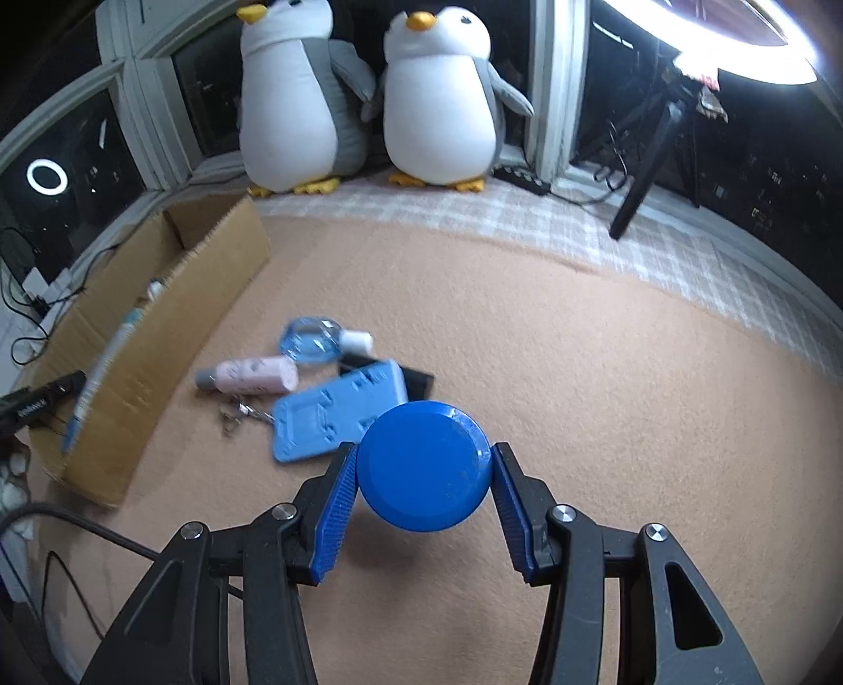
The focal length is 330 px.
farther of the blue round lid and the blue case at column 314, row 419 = blue case
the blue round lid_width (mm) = 46
